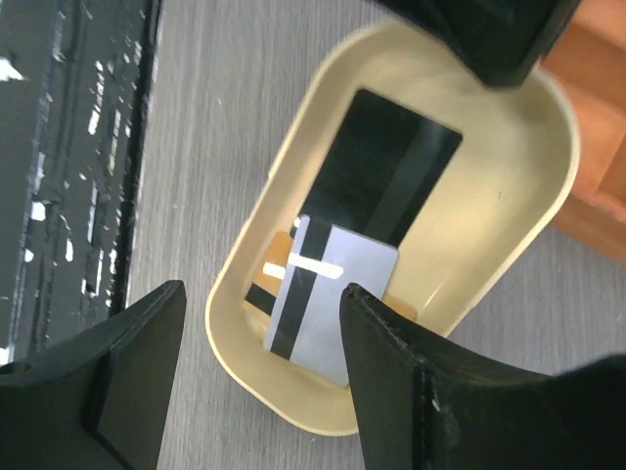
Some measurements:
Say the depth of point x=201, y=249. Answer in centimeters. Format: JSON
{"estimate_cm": 27}
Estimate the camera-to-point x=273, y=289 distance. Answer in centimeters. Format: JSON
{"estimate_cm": 24}
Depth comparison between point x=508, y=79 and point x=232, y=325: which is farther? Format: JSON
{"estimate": "point x=232, y=325"}
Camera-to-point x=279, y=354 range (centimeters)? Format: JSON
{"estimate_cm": 24}
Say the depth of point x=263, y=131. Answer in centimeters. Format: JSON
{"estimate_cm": 28}
